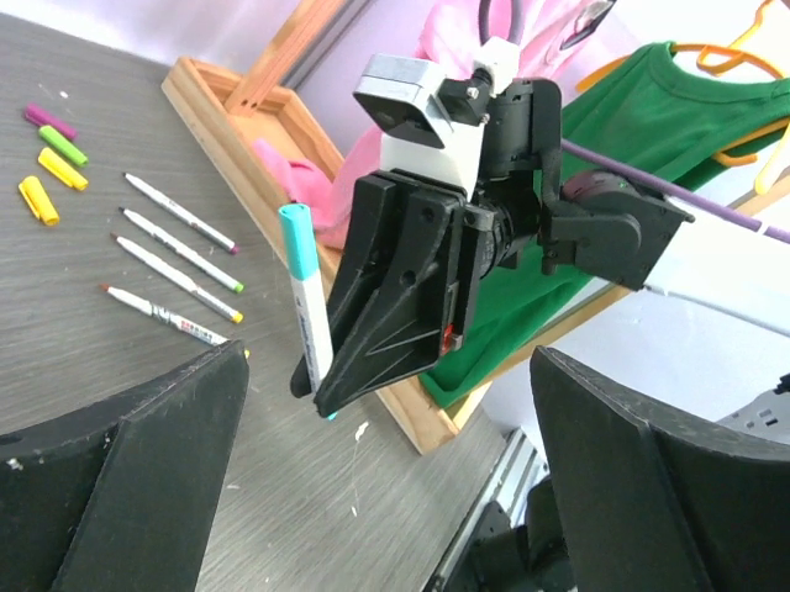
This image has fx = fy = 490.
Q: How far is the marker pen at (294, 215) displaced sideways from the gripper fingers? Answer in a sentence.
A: The lateral move that lines the hand up with the marker pen at (294, 215) is 3.7 cm left.
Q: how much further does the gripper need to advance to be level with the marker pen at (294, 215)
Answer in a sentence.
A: Projected onto the approach axis, the distance from the fingertips to the marker pen at (294, 215) comes to 6.3 cm.
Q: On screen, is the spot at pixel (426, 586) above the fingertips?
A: No.
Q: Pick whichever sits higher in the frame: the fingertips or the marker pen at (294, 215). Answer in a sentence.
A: The marker pen at (294, 215) is higher in the frame.
